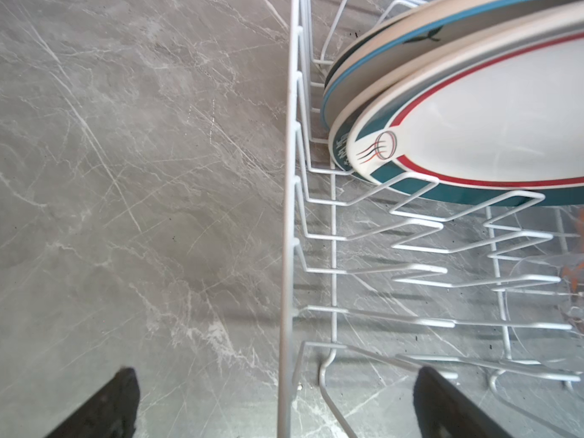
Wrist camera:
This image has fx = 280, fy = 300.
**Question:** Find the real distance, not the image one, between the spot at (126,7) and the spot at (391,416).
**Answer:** The real-world distance between the spot at (126,7) and the spot at (391,416) is approximately 392 mm.

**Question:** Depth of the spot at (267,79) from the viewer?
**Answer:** The distance from the camera to the spot at (267,79) is 268 mm.

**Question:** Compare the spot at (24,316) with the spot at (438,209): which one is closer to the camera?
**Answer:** Looking at the spot at (24,316) and the spot at (438,209), the camera sits closer to the spot at (24,316).

